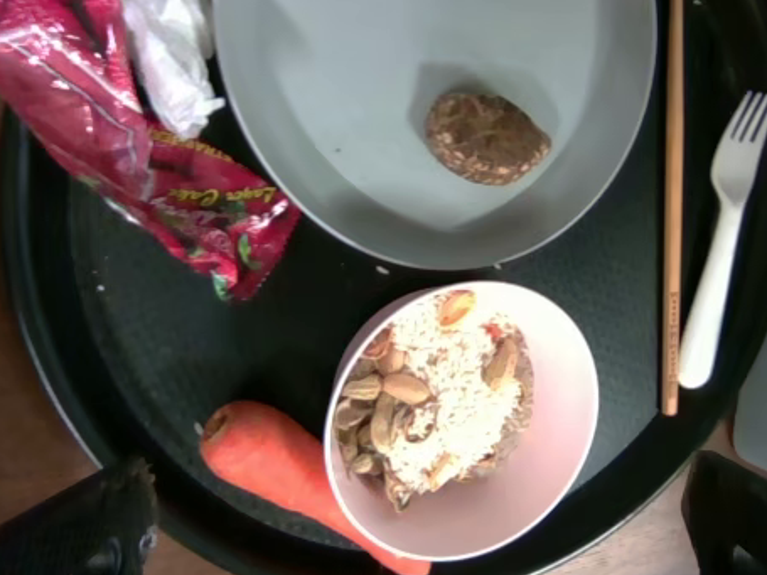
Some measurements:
The alignment correction needed for the white tissue wad in the end effector's frame is 7.5 cm left and 5.0 cm up.
Along the tool axis, the red wrapper sits beyond the tool tip by 10.0 cm.
The distance separating the white fork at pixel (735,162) from the fingertips is 27.6 cm.
In the wrist camera view, aligning the jaws with the red wrapper takes a move of 10.9 cm left and 6.9 cm up.
The z-distance from the camera to the white tissue wad is 16.6 cm.
Depth-wise, along the approach, the carrot lies in front of the fingers by 8.9 cm.
